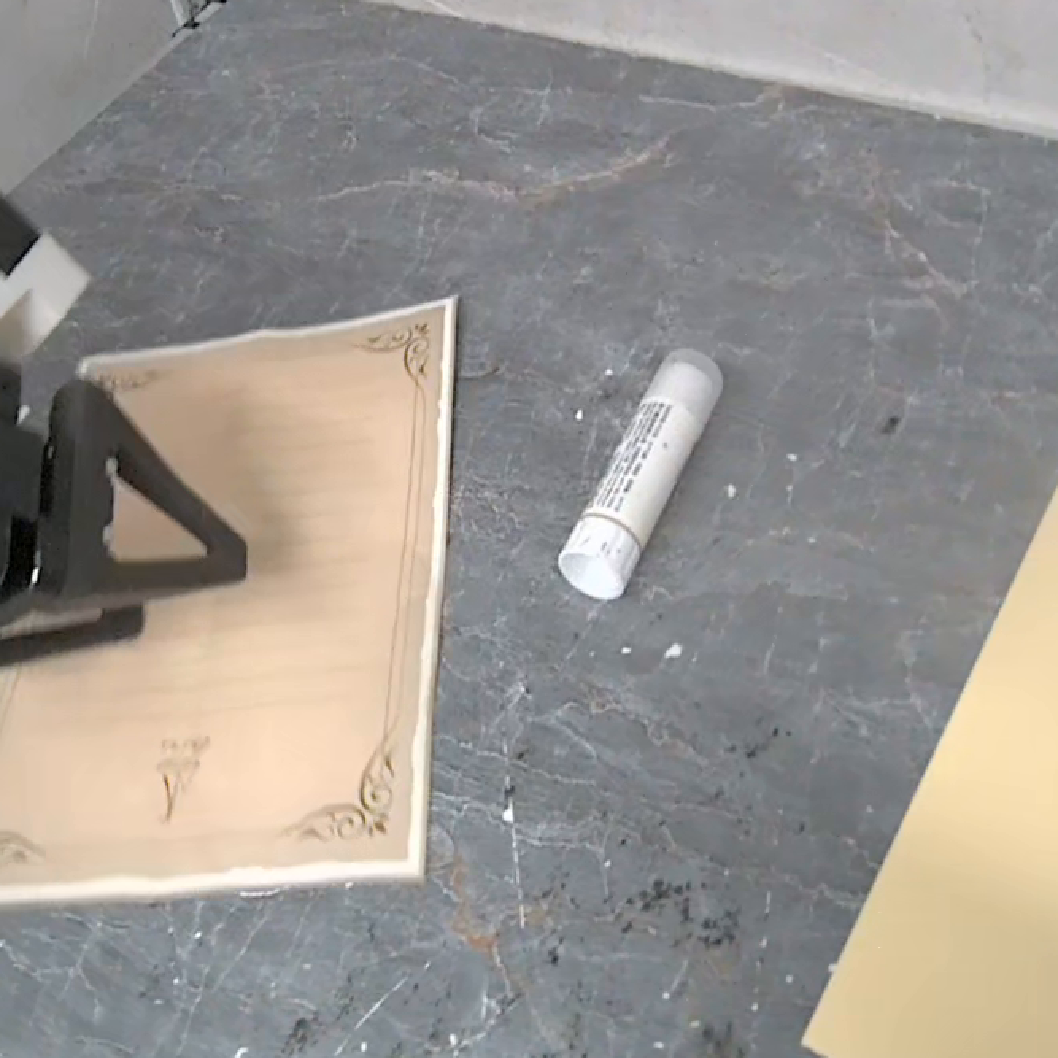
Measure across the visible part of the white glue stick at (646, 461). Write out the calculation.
Physical size ≈ 10.0 cm
Opposite edges: (581, 592), (700, 355)
Size in the image = √((700 − 581)² + (592 − 355)²) = 265 px
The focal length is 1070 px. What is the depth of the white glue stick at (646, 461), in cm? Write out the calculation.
Depth = focal length × physical size / size in the image = 1070 × 10.0 / 265 = 40.4 cm
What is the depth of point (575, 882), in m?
0.331
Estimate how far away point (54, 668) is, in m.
0.417
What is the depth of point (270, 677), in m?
0.394
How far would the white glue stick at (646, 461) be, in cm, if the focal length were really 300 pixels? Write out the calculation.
Depth = focal length × physical size / size in the image = 300 × 10.0 / 265 = 11.3 cm
